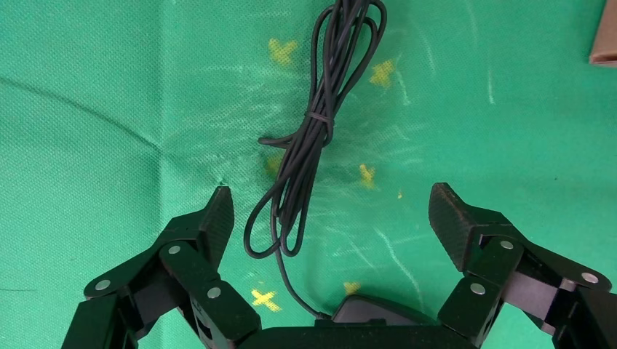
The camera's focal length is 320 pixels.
**the depth at the spot at pixel (348, 299)?**
0.200 m

**Of the spot at pixel (39, 43) and the spot at pixel (51, 298), which sits deeper in the scene?**
The spot at pixel (51, 298)

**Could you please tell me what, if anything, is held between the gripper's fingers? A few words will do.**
Nothing, the fingers are open

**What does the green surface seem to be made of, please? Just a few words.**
Woven fabric or cloth

**Could you tell me how far apart the spot at (372, 310) and the spot at pixel (50, 191) really are?**
0.186 m

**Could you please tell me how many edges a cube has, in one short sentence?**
A cube has twelve edges.

**Is the spot at (372, 310) or is the spot at pixel (130, 156) the farther one from the camera?**
The spot at (372, 310)

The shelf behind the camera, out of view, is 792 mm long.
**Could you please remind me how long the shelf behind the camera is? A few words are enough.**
792 mm

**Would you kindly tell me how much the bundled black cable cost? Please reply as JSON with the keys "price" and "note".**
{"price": null, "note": "The price can't be told from the photo."}

